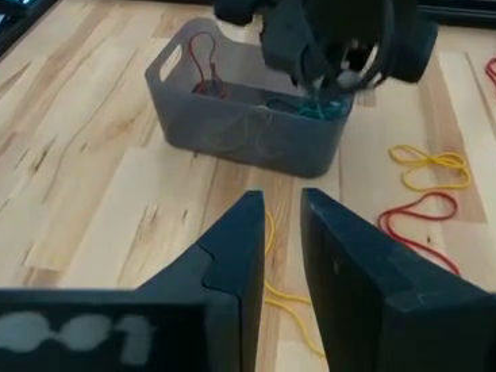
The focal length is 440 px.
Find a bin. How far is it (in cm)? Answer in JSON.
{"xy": [246, 119], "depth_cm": 39.4}
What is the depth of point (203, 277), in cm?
6.3
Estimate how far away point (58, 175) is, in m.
0.43
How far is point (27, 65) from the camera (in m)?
0.57
